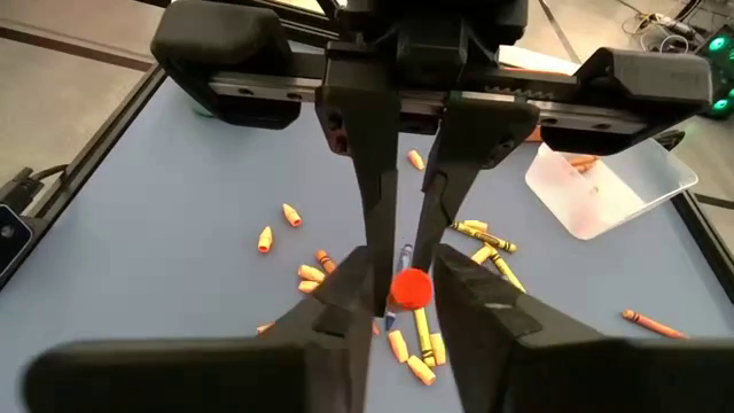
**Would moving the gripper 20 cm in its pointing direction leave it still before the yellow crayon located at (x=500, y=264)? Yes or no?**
Yes.

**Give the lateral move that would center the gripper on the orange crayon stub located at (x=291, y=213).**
Left by 8.3 cm.

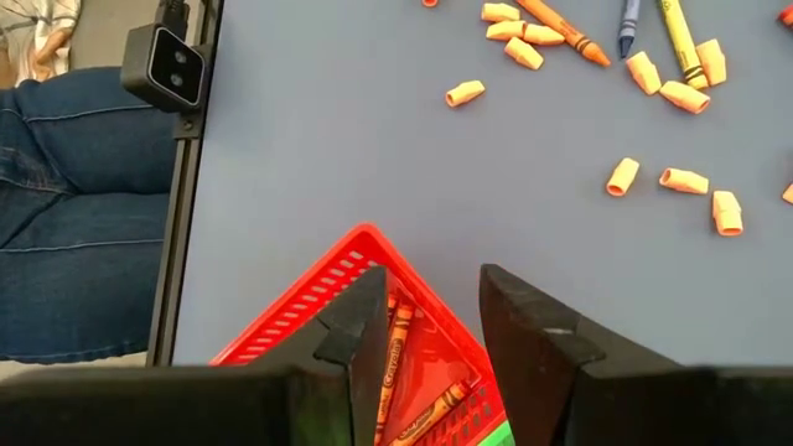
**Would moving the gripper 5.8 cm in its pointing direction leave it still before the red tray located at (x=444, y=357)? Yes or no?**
Yes.

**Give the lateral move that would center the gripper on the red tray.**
Right by 1.8 cm.

